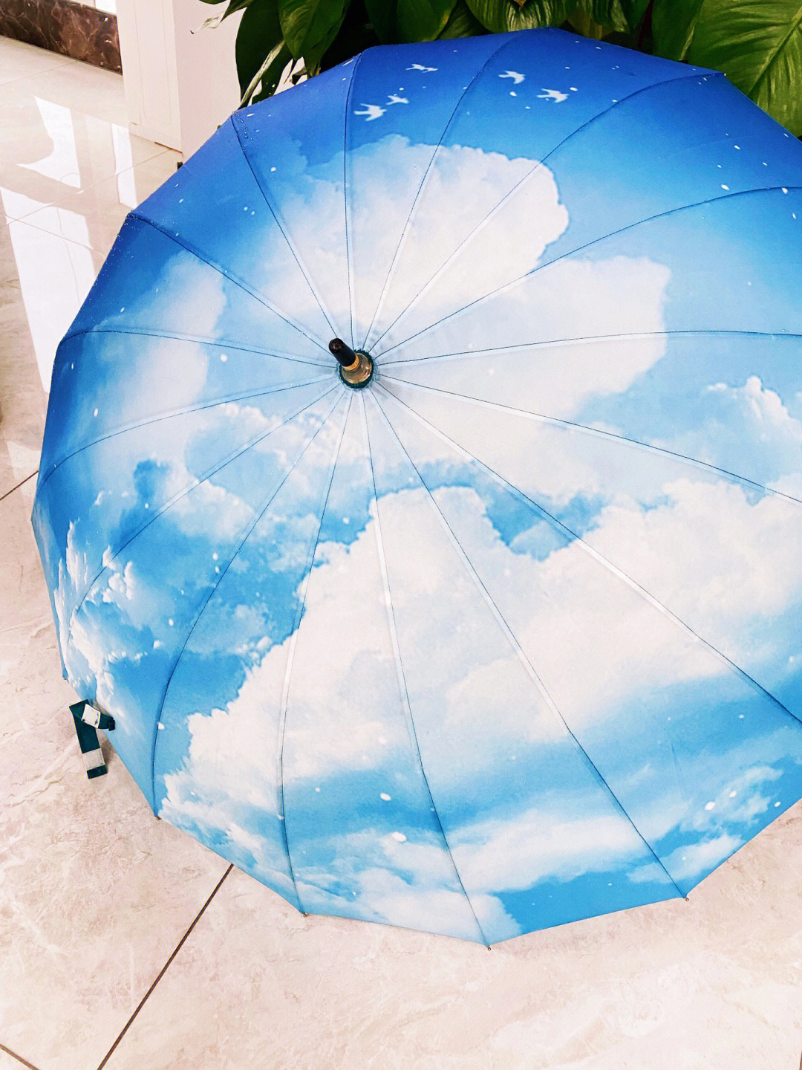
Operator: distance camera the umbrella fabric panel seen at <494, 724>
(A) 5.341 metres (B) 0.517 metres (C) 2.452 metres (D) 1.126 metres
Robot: D
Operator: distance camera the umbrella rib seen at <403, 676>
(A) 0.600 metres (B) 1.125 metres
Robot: B
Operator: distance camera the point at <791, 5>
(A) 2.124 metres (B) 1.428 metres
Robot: B
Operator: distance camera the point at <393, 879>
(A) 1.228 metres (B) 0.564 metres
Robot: A
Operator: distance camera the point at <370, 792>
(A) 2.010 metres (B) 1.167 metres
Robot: B
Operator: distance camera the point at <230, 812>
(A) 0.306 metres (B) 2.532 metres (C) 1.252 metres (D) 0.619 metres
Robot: C
